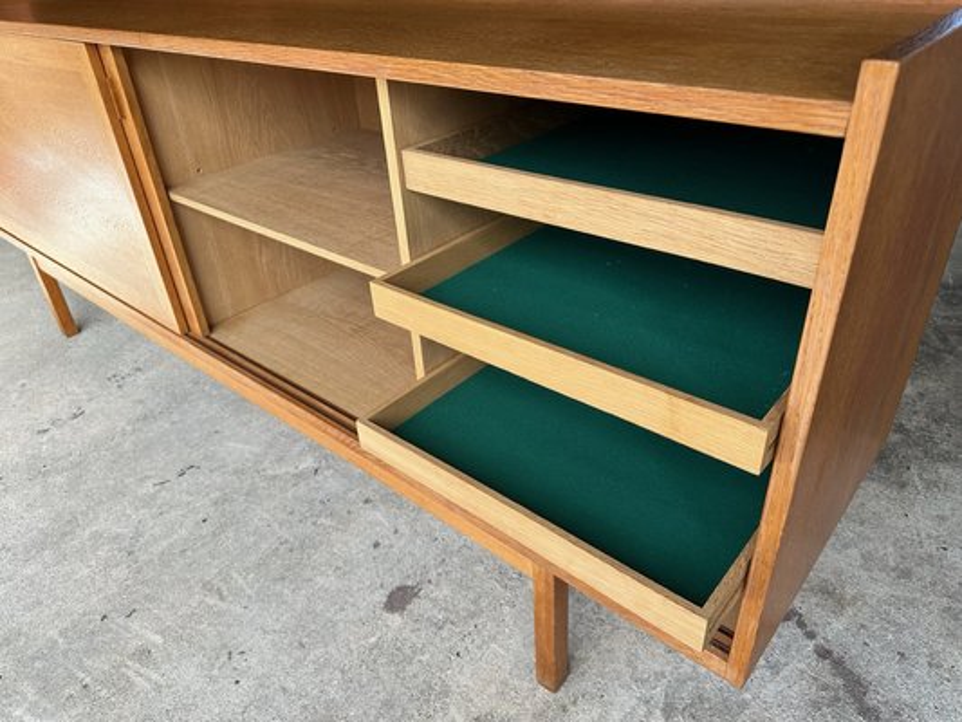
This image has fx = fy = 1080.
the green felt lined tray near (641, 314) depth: 117.9 centimetres
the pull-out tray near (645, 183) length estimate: 44.8 centimetres
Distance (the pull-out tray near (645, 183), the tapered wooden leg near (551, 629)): 52.2 centimetres
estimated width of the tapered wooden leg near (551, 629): 3.8 centimetres
